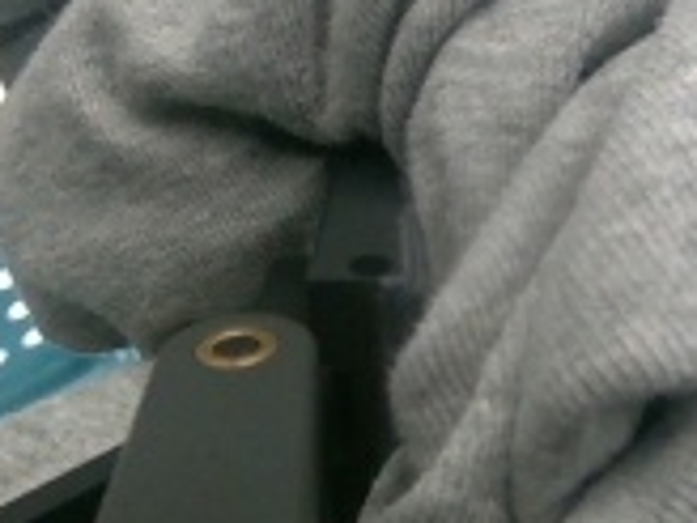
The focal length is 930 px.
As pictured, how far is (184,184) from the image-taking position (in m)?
0.10

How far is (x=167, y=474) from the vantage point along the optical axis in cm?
6.6

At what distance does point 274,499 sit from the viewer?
0.06 meters

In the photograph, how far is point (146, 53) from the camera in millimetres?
98

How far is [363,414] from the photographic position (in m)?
0.09

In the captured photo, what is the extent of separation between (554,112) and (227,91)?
0.04 m

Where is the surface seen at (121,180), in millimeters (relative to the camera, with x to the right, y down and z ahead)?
(-23, -8, 102)

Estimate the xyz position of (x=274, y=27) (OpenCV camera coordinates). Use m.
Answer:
(-0.007, -0.023, 0.095)

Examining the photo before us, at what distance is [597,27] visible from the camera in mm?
80

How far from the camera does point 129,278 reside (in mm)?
102

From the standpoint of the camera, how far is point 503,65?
0.271 ft

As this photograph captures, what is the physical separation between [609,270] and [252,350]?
3.3 centimetres

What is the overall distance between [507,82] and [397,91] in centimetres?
1.2

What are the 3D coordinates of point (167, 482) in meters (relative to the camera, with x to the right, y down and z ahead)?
(-0.012, 0.015, 0.065)

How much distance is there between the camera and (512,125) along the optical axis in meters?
0.08
